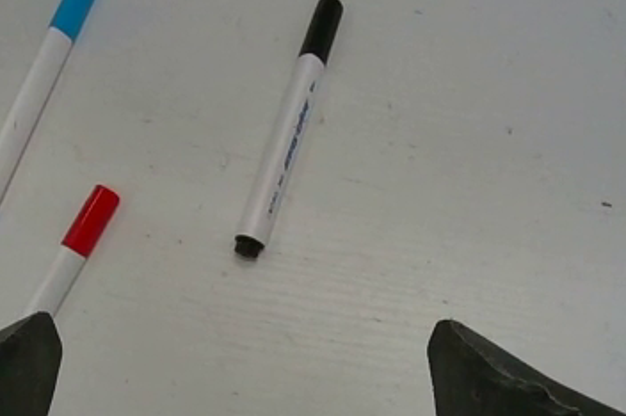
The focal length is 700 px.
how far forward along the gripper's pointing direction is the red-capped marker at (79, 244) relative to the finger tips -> 108 mm from the fingertips.
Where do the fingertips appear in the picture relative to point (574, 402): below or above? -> In the picture, the fingertips are above point (574, 402).
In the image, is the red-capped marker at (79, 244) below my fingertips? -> No.
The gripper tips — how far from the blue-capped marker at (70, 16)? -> The blue-capped marker at (70, 16) is 224 mm away.
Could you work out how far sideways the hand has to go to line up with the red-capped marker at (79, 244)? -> 75 mm to the left, more or less.
